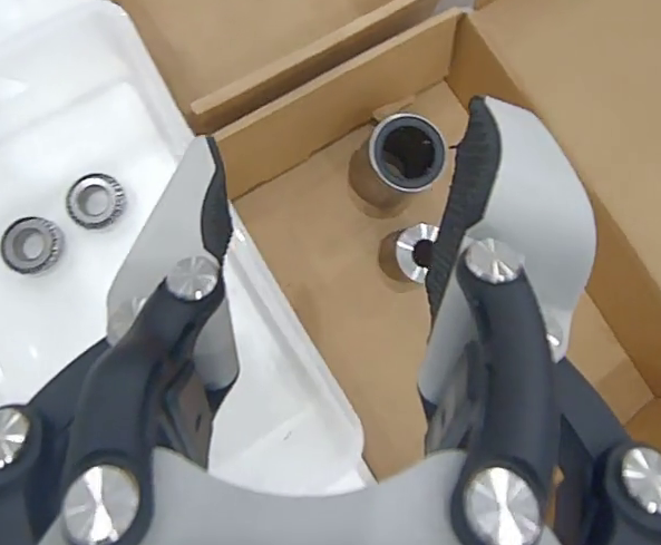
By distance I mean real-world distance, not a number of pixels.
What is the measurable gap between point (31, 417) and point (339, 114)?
306 mm

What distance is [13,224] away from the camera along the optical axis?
349 mm

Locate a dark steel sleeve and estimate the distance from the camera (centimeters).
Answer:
(402,155), 34.6 centimeters

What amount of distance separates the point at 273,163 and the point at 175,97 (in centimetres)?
9.0

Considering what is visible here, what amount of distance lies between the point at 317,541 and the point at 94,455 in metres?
0.028

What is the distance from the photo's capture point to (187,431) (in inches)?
3.35

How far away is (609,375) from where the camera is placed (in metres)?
0.408

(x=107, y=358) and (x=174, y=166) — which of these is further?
(x=174, y=166)

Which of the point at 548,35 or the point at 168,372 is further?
the point at 548,35

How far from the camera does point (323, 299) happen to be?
1.267ft

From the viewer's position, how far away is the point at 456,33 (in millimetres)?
352

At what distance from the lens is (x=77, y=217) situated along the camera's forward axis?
354mm

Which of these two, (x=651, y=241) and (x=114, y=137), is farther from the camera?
(x=114, y=137)

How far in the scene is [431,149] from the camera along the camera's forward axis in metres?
0.329

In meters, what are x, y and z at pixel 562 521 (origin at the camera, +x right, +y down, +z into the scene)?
(0.031, 0.033, 0.080)

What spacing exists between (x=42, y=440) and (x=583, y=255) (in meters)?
0.087

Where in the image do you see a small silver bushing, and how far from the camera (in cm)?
(407, 251), 34.2 cm

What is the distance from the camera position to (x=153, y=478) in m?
0.068

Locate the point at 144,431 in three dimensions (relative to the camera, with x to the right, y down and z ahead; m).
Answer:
(-0.024, 0.019, 0.072)
